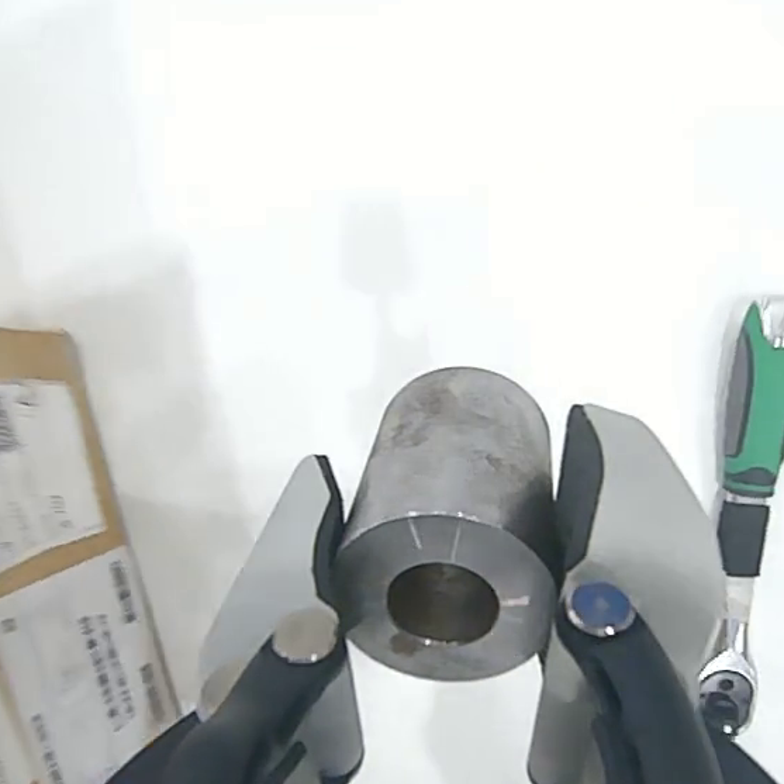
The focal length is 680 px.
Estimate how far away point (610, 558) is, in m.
0.090
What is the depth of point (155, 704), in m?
0.341
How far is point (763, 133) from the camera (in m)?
0.295
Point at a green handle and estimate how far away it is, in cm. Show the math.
Position in the image: (776, 331)
Edges: (746, 497), (779, 298)
Span in the image = √((779 − 746)² + (497 − 298)²) = 202 px
Physical span ≈ 8.7 cm
Distance from the camera = focal length × physical span / span in the image = 680 × 8.7 / 202 = 29.3 cm
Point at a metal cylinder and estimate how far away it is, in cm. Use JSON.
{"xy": [451, 542], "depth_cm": 10.0}
